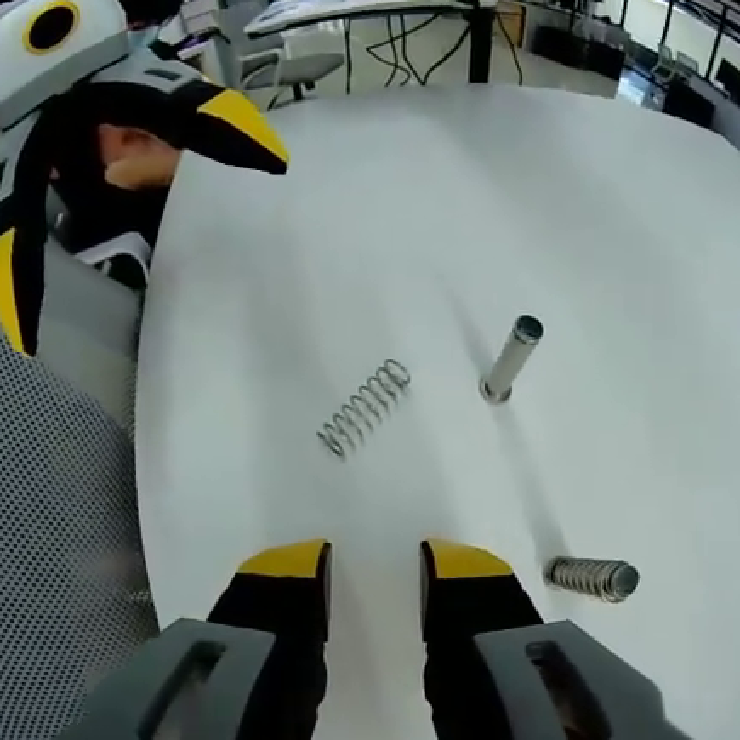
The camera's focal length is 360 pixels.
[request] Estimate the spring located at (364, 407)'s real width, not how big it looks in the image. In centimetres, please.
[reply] 2.1 cm.
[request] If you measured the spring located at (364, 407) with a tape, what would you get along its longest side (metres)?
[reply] 0.056 m.
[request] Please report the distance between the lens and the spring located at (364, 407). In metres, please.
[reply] 0.179 m.
